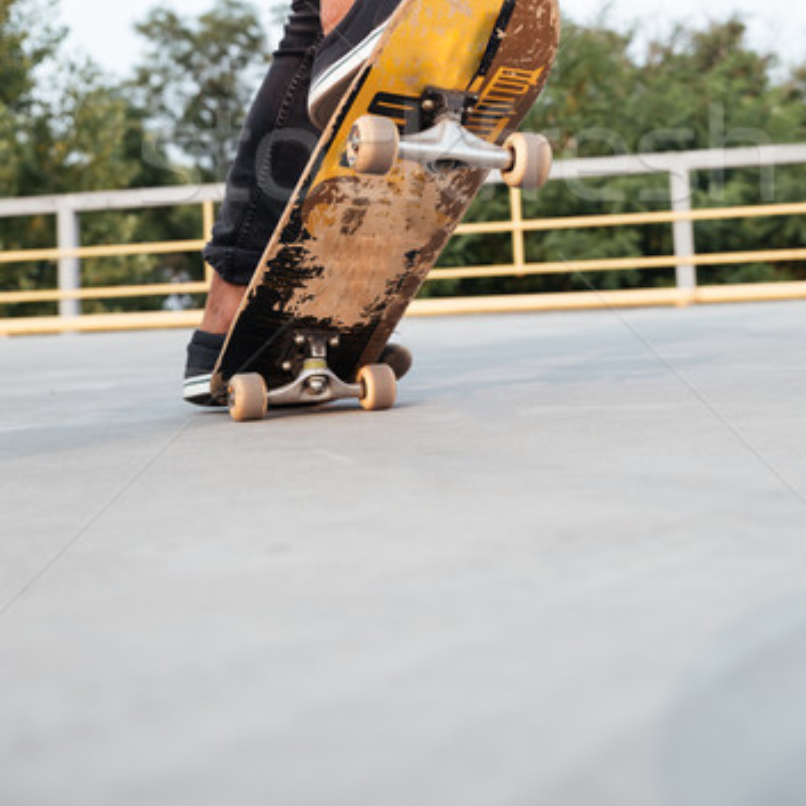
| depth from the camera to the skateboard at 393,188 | 199 cm |
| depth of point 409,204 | 201 cm |
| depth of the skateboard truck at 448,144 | 178 cm |
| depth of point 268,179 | 213 cm |
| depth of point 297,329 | 208 cm |
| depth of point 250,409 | 204 cm |
